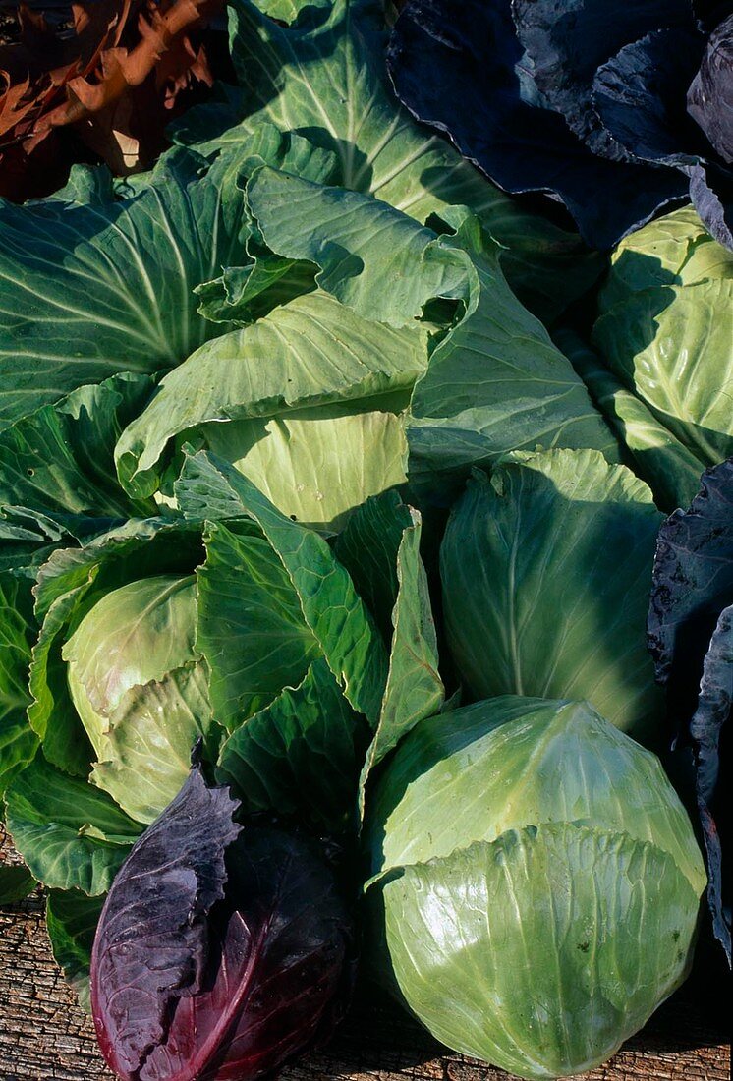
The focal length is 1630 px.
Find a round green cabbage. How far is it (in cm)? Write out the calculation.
Location: (140, 690)
Endpoints: (140, 820), (141, 580)
Size in the image = √((141 - 140)² + (820 - 580)²) = 240 px
Actual size ≈ 13.0 cm
Depth = focal length · actual size / size in the image = 1630 · 13.0 / 240 = 88.3 cm
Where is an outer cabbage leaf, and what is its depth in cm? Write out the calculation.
Location: (468, 360)
Endpoints: (264, 169), (614, 454)
Size in the image = √((614 - 264)² + (454 - 169)²) = 451 px
Actual size ≈ 25.9 cm
Depth = focal length · actual size / size in the image = 1630 · 25.9 / 451 = 93.6 cm
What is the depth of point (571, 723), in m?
0.816
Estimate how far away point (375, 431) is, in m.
0.935
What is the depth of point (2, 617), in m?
0.959
